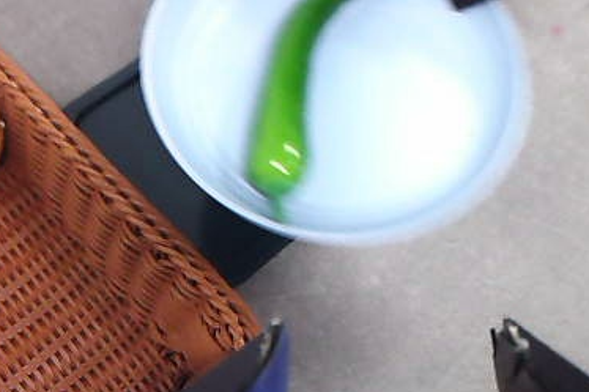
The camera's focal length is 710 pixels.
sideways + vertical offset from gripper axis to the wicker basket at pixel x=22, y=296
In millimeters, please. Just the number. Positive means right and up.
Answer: (-205, -117)
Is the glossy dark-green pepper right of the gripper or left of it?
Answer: left
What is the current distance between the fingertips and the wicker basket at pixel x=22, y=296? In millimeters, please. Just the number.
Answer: 335
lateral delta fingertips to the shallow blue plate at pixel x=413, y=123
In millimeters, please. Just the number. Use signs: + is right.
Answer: 9
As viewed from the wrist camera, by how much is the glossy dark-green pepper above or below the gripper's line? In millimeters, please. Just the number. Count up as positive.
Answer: 3
